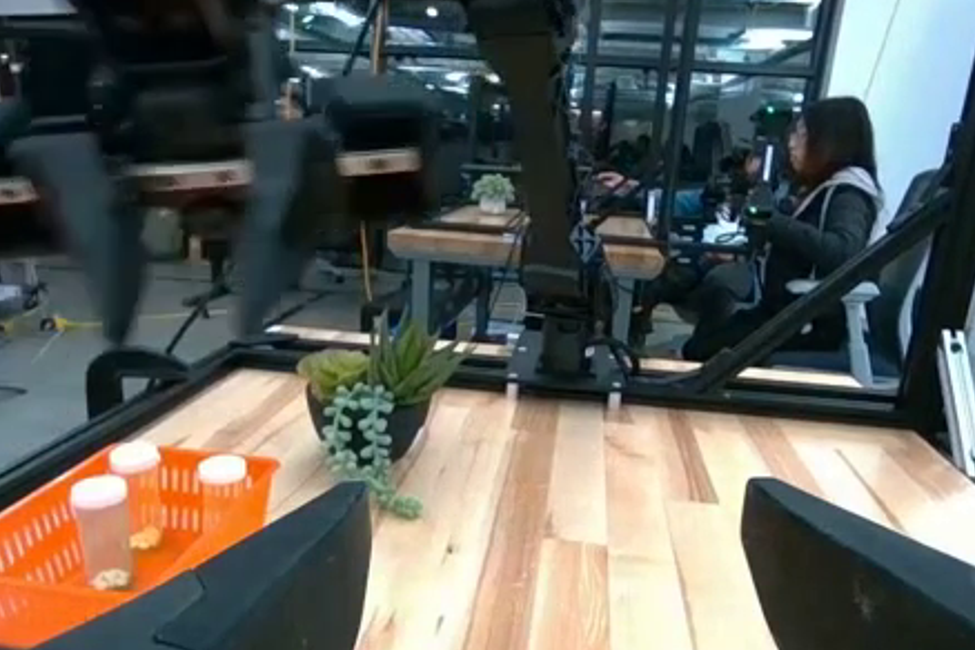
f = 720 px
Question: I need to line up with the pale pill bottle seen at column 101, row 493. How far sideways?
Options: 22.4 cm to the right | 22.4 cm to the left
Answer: 22.4 cm to the left

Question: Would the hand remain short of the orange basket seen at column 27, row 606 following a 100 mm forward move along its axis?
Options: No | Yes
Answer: Yes

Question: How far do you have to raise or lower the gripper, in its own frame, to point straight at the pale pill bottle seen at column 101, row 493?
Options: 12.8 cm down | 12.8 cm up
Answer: 12.8 cm down

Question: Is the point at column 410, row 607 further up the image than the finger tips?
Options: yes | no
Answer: no

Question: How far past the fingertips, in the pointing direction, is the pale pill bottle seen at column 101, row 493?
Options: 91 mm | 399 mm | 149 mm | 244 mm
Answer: 244 mm

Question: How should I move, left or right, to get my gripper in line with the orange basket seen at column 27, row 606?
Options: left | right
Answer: left

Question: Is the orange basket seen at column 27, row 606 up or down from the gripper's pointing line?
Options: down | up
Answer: down

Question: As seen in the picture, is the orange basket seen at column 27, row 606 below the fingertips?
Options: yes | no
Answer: yes

